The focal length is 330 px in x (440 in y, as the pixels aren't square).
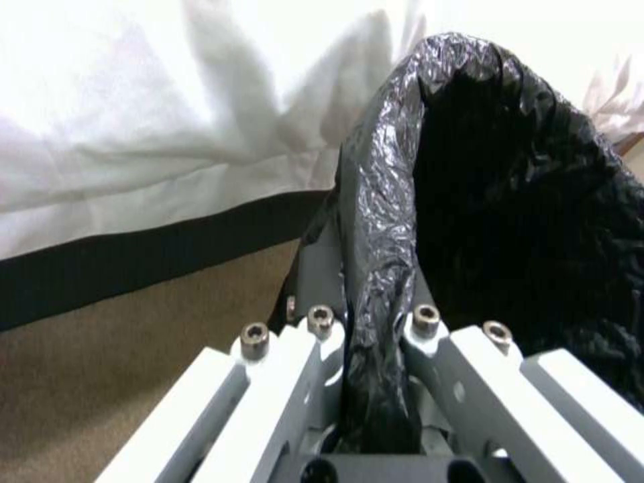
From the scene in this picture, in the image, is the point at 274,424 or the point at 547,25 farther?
the point at 547,25

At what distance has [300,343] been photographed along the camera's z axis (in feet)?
0.28

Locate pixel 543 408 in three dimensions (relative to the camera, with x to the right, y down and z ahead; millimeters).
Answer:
(46, 26, 67)

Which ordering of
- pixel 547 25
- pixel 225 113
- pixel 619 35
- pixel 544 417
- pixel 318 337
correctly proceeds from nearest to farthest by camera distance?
pixel 544 417, pixel 318 337, pixel 225 113, pixel 547 25, pixel 619 35

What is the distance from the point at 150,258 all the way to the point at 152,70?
0.623 feet

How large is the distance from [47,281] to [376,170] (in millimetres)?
245

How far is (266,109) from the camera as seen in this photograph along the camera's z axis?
0.16 meters

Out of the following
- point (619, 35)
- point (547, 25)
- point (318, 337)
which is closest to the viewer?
point (318, 337)

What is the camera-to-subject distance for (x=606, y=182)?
16.7 centimetres

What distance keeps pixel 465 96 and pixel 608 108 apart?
0.59m

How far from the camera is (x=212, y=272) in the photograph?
22.33 inches

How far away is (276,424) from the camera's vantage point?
67 millimetres

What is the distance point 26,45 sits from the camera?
3.74 inches

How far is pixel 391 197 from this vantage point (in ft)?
0.37

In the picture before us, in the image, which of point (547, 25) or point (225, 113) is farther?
point (547, 25)

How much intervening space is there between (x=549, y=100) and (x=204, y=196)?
19.1cm

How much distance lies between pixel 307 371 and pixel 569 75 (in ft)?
1.44

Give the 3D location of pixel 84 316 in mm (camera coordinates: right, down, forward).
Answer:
(-329, 83, 453)

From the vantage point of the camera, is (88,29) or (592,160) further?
(592,160)

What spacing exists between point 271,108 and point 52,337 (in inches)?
17.59

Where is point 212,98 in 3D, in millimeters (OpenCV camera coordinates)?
(-46, -44, 140)

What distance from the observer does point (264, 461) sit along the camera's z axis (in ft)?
0.20

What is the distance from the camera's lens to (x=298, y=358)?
0.08 meters
